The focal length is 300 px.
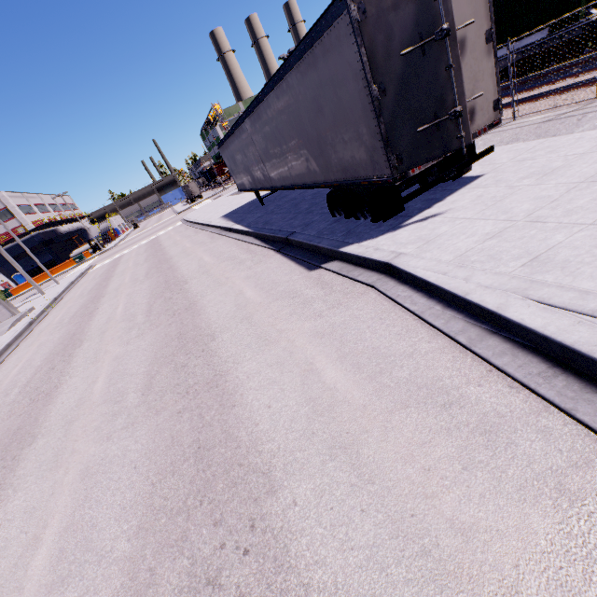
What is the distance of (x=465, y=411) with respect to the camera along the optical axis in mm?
2643

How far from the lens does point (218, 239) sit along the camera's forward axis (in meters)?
14.9

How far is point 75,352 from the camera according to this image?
914 centimetres

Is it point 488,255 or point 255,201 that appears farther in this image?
point 255,201

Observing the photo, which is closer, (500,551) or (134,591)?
(500,551)

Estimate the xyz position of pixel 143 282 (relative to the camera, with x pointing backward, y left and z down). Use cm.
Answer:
(-1387, 722, -76)

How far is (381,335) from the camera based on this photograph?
3951 millimetres

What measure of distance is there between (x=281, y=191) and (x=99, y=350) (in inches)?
517

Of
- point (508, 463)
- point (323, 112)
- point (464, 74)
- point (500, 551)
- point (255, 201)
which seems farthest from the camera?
point (255, 201)

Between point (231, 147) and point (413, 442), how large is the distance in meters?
15.4

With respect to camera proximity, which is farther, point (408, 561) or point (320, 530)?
point (320, 530)

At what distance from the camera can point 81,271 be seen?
30.7 meters

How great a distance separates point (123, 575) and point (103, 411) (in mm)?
3310

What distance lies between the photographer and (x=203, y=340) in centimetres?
609

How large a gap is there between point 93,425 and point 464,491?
18.3 feet

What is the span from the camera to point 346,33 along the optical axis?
181 inches

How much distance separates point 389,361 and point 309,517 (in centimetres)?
179

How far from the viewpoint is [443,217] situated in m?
5.51

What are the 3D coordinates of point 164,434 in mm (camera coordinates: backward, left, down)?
(-4125, 1850, 1876)

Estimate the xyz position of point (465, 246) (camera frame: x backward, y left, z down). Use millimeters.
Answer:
(-4371, -2452, -758)

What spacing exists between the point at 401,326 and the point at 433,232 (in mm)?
2208

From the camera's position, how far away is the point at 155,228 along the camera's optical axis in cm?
4572

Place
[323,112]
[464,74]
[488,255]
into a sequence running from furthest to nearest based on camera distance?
[323,112]
[464,74]
[488,255]
